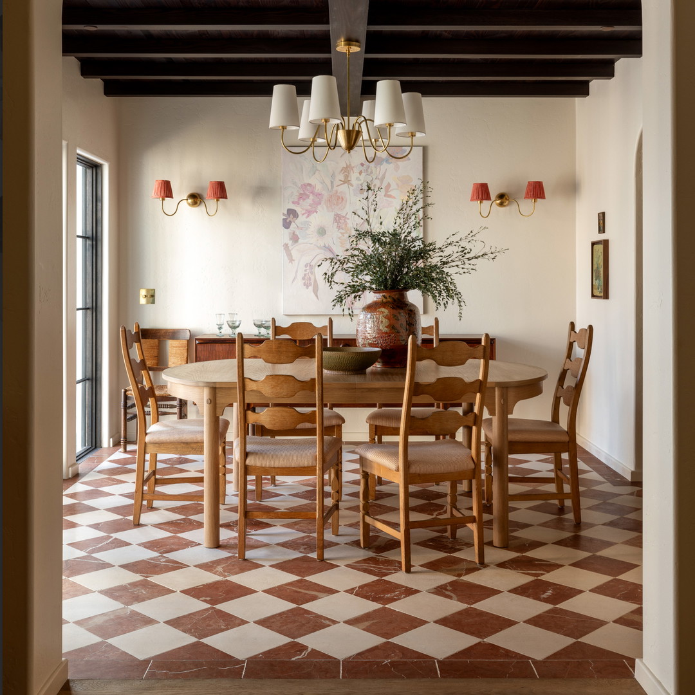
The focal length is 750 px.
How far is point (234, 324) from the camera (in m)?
6.262
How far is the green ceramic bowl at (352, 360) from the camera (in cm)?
400.4
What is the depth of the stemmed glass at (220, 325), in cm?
632.8
